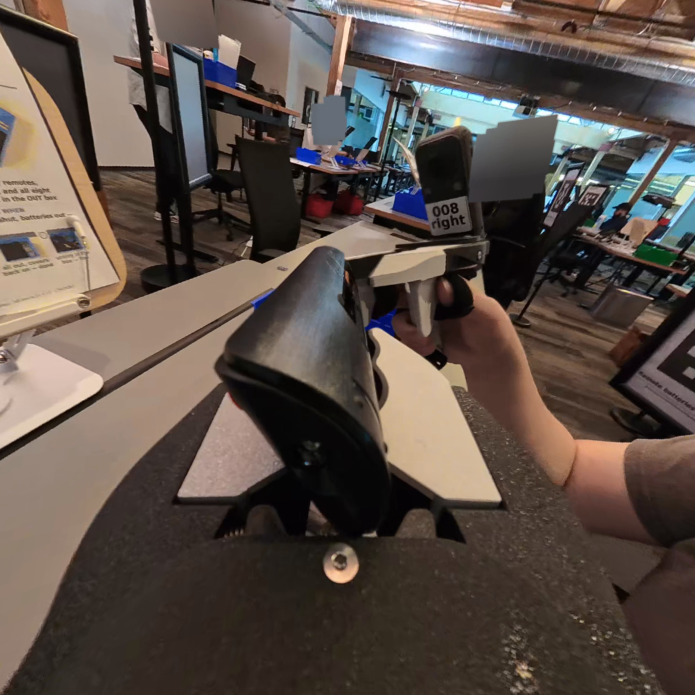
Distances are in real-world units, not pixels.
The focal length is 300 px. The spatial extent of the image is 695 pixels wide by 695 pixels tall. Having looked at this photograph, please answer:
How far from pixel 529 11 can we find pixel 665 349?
5884 millimetres

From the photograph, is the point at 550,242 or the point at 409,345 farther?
the point at 550,242

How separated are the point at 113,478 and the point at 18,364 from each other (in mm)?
241

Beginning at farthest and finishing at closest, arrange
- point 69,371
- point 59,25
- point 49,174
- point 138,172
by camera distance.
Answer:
point 138,172
point 59,25
point 69,371
point 49,174

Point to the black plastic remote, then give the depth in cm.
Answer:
(304,385), 4.4 cm

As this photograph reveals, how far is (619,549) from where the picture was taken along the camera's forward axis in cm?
50.2

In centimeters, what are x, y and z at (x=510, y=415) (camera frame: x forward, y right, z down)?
(30.0, 16.2, 6.8)

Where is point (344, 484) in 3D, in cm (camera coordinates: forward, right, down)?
(5.5, -0.1, 2.5)

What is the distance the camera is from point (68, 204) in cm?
32.1

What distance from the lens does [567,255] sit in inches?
161.41

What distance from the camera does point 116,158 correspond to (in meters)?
4.218

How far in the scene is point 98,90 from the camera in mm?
3701

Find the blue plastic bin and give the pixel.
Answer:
[379,322]

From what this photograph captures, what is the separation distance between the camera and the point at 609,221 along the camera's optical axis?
14.955ft

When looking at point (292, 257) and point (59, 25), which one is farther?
point (59, 25)

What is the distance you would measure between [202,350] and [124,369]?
0.113 metres

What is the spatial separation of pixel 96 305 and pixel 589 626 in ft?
1.511

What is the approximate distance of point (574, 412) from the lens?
6.277 feet

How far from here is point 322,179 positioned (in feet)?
14.851
